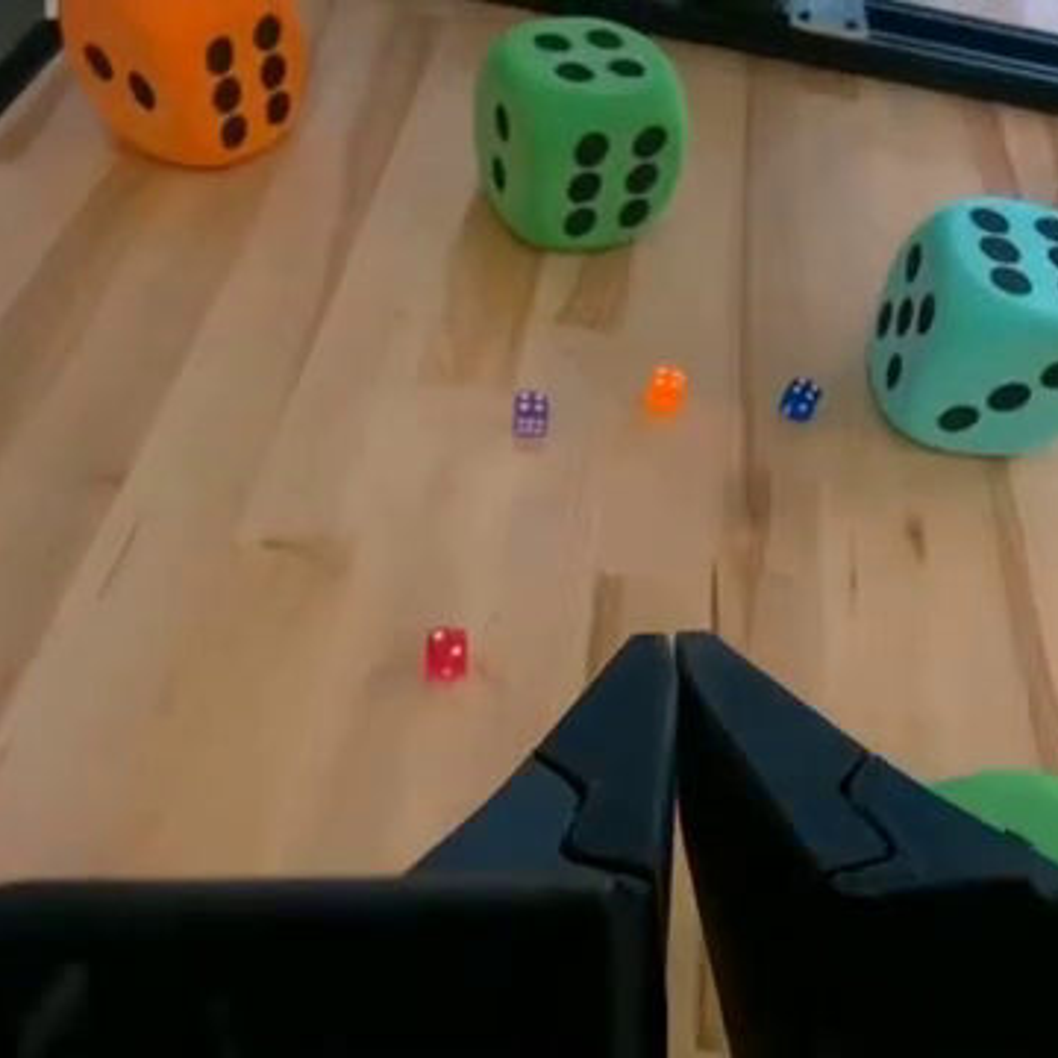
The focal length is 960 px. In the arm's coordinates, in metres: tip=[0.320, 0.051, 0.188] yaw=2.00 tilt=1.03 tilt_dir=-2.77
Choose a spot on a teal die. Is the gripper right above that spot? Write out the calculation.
Teal die: pixel (1003, 318)
Going straight down, the gripper lands at: (572, 1033)
Gap right in the image ≈ 0.156 m
Gap up in the image ≈ 0.233 m
Image right, in the arm's axes = (cos(yaw), sin(yaw)) = (cos(2.00), sin(2.00)) = (-0.416, 0.909)
Image up, in the arm's axes = (-sin(yaw), cos(yaw)) = (-0.909, -0.416)
Move = gap right * image right + gap up * image up = 0.156 * (-0.416, 0.909) + 0.233 * (-0.909, -0.416) = (-0.277, 0.045) m
Target = tip + move = (0.320, 0.051) + (-0.277, 0.045) = (0.043, 0.096) m
Distance to move = sqrt((-0.277)^2 + 0.045^2) = 0.281 m
Lined up (within 0.02 m)? 0.281 >= 0.02, so no
